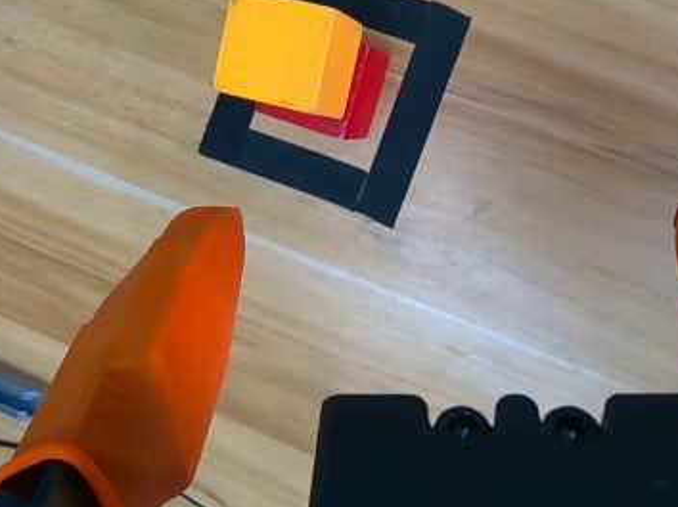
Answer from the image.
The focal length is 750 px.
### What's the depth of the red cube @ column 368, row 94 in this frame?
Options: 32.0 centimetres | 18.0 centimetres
32.0 centimetres

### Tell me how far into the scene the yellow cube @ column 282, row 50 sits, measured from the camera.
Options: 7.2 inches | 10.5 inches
10.5 inches

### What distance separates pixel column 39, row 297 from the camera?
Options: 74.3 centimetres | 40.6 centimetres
40.6 centimetres

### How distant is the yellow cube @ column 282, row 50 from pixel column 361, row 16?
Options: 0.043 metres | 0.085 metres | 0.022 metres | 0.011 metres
0.085 metres

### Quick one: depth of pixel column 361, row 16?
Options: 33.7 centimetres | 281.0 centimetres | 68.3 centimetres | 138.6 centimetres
33.7 centimetres

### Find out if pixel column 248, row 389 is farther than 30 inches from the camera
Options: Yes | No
No

